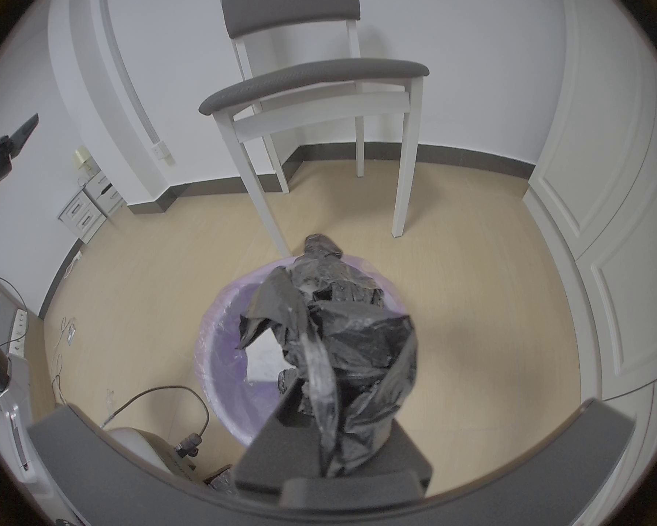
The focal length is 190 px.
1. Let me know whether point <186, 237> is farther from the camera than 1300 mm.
no
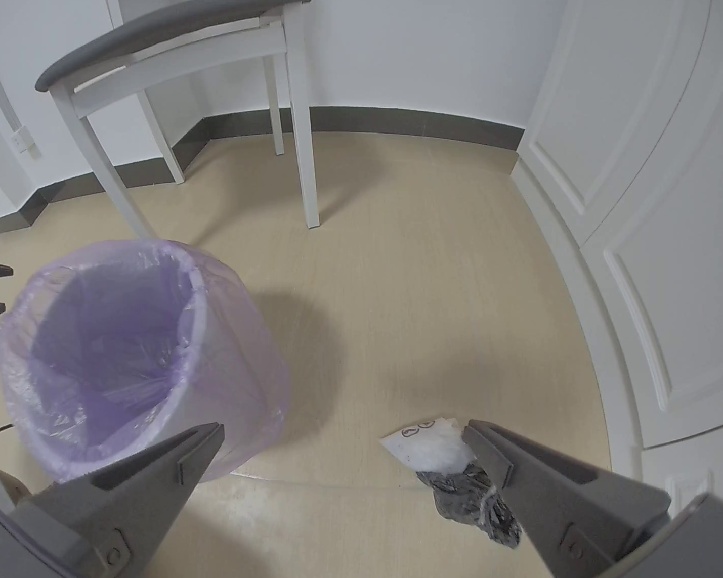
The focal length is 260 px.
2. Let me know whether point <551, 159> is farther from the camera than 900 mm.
no
